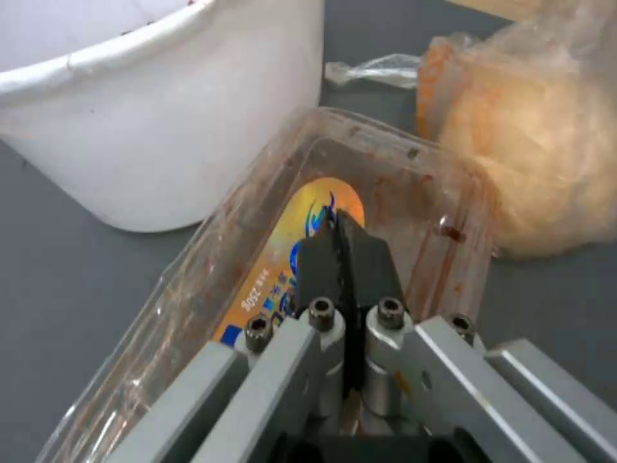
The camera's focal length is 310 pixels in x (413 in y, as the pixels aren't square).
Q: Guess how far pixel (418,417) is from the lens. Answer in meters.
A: The camera is 0.083 meters from pixel (418,417).
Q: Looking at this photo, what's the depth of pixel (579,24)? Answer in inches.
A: Close to 4.8 inches.
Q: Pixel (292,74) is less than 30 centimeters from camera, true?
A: yes
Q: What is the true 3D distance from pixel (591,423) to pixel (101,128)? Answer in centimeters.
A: Looks like 16.9 centimeters.
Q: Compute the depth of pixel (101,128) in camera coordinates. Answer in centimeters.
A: The depth is 12.9 centimeters.
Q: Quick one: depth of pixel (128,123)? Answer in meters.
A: Somewhere near 0.132 meters.
